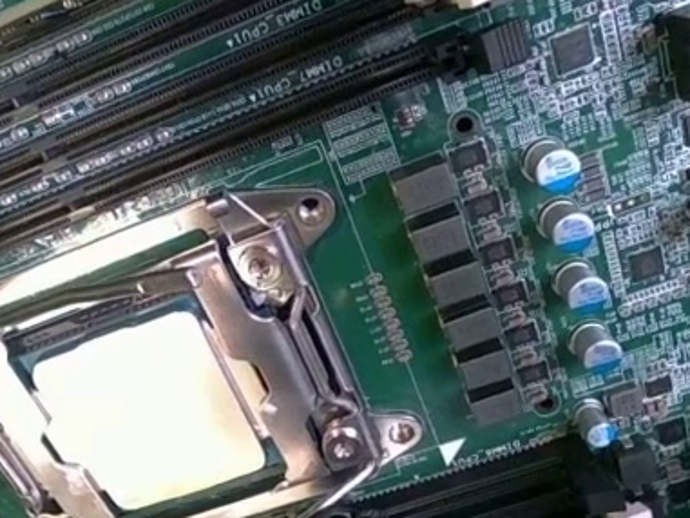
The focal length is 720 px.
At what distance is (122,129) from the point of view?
0.13 meters

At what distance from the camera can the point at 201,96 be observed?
0.13 meters

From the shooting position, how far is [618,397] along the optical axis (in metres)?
0.16

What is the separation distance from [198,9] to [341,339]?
0.07 meters

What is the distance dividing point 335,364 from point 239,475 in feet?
0.11

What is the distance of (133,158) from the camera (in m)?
0.13

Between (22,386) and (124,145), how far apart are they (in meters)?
0.06

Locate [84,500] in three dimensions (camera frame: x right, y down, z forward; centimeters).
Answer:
(-5.9, 5.5, 15.4)

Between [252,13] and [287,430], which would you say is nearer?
[252,13]

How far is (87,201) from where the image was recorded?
13.3 cm

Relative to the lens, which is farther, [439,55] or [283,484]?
[283,484]

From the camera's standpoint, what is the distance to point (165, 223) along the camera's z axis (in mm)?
137

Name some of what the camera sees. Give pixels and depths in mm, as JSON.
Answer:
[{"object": "cpu", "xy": [151, 413], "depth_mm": 145}, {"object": "green motherboard", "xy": [354, 281], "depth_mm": 145}]

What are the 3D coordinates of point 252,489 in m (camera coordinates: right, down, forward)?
(-0.021, 0.053, 0.158)

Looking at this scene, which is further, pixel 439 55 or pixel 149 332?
pixel 149 332

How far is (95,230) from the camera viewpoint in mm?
136

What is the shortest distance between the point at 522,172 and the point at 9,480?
128mm

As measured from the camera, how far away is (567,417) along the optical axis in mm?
161
